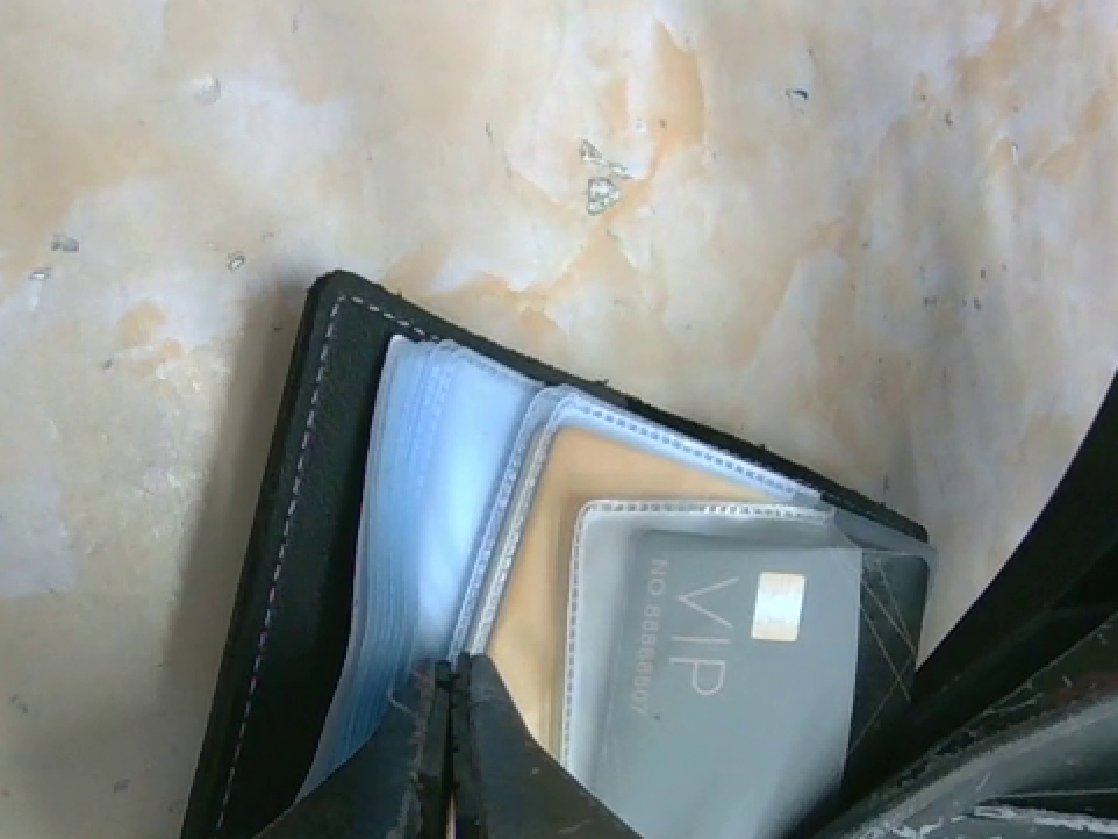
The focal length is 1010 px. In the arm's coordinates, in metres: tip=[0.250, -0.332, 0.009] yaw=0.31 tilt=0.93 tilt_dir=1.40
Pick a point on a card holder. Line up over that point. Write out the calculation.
Card holder: pixel (298, 568)
Spot straight below the gripper: (415, 669)
Error right in the picture ≈ -0.023 m
Error up in the picture ≈ 0.017 m
Picture right, in the arm's axes = (cos(yaw), sin(yaw)) = (cos(0.31), sin(0.31)) = (0.952, 0.305)
Picture up, in the arm's axes = (-sin(yaw), cos(yaw)) = (-0.305, 0.952)
Move = error right * picture right + error up * picture up = -0.023 * (0.952, 0.305) + 0.017 * (-0.305, 0.952) = (-0.027, 0.009) m
Goal = tip + move = (0.250, -0.332) + (-0.027, 0.009) = (0.223, -0.323) m
Distance to move = sqrt((-0.027)^2 + 0.009^2) = 0.028 m
Lined up before the move (within 0.02 m)? 0.028 >= 0.02, so no
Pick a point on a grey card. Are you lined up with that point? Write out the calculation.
Grey card: pixel (724, 742)
Spot straight below the gripper: (415, 669)
Error right in the picture ≈ 0.046 m
Error up in the picture ≈ -0.014 m
Picture right, in the arm's axes = (cos(yaw), sin(yaw)) = (cos(0.31), sin(0.31)) = (0.952, 0.305)
Picture up, in the arm's axes = (-sin(yaw), cos(yaw)) = (-0.305, 0.952)
Move = error right * picture right + error up * picture up = 0.046 * (0.952, 0.305) + (-0.014) * (-0.305, 0.952) = (0.048, 0.001) m
Goal = tip + move = (0.250, -0.332) + (0.048, 0.001) = (0.298, -0.331) m
Distance to move = sqrt(0.048^2 + 0.001^2) = 0.048 m
Lined up (within 0.02 m)? 0.048 >= 0.02, so no
